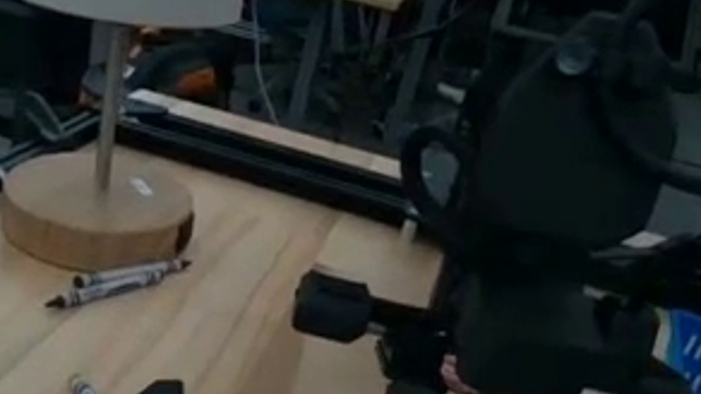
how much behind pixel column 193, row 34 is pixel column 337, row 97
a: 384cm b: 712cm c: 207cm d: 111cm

d

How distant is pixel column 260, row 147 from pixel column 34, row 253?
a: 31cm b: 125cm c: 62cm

a

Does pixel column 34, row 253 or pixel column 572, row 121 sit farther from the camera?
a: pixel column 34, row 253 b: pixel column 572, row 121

a

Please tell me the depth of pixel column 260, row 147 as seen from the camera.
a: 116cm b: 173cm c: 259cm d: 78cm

d

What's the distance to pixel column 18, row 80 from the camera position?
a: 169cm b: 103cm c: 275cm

c

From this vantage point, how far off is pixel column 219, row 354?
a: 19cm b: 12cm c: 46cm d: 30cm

c

